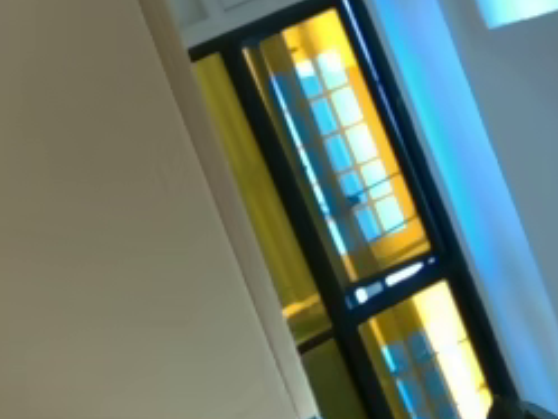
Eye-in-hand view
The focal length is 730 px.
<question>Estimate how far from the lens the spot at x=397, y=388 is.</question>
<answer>It's about 274 centimetres away.</answer>
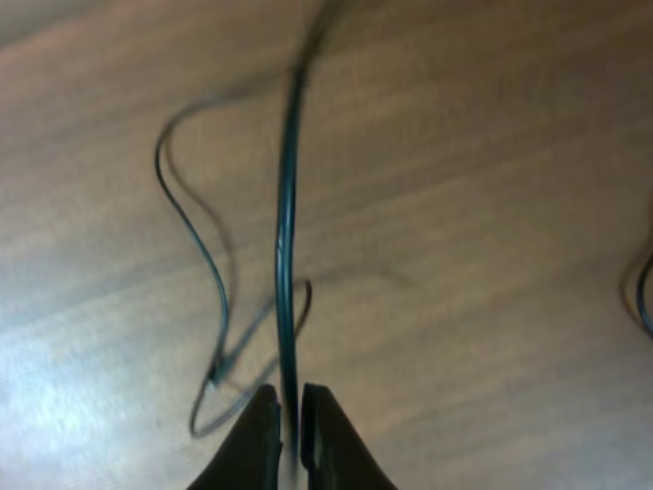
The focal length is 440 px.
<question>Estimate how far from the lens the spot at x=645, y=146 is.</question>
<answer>It's about 31 centimetres away.</answer>
